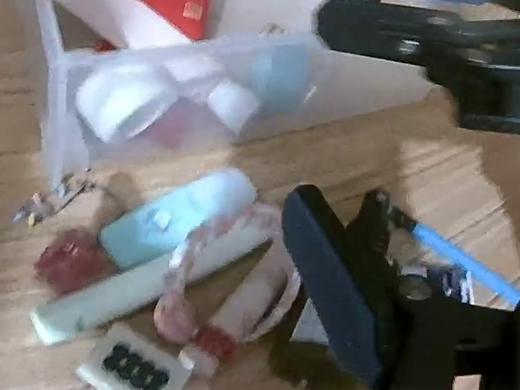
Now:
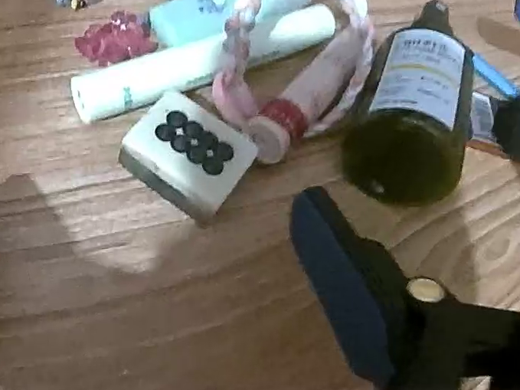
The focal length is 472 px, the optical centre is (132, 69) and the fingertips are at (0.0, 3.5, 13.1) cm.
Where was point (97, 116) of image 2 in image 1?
[55, 340]
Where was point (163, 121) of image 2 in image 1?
[109, 353]
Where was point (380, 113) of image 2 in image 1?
[298, 343]
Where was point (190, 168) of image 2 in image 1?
out of view
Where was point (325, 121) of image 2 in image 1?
[256, 332]
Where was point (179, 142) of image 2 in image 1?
[123, 371]
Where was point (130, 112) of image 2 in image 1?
[83, 337]
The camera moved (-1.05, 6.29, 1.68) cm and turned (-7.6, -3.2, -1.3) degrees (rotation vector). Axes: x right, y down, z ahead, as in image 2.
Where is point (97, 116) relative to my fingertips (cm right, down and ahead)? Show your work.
In image 1: (55, 340)
Lens distortion: too large to triangulate
Depth: about 14.6 cm
Right of the camera = (x - centre x) * depth / focal length = (97 - 132) * 14.6 / 472 = -1.1 cm
Down from the camera = (y - centre y) * depth / focal length = (116 - 69) * 14.6 / 472 = 1.5 cm
From the fingertips = (right, down, depth) - fingertips = (-1.1, 1.5, 14.6) - (0.0, 3.5, 13.1) = (-1.1, -2.0, 1.5) cm
Would the fingertips close on that exact spot? no
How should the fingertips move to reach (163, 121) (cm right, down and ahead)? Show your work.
In image 1: (109, 353)
Lens distortion: too large to triangulate
Depth: about 13.7 cm
Right of the camera = (x - centre x) * depth / focal length = (163 - 132) * 13.7 / 472 = 0.9 cm
Down from the camera = (y - centre y) * depth / focal length = (121 - 69) * 13.7 / 472 = 1.5 cm
From the fingertips = (right, down, depth) - fingertips = (0.9, 1.5, 13.7) - (0.0, 3.5, 13.1) = (0.9, -2.0, 0.6) cm
Would the fingertips close on that exact spot? maybe
